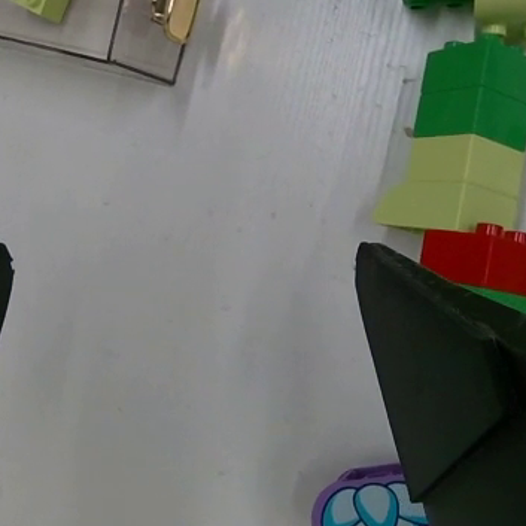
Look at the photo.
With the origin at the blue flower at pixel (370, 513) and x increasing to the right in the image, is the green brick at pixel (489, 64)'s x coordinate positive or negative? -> positive
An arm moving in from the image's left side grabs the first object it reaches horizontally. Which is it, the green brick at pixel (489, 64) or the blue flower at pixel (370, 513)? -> the blue flower
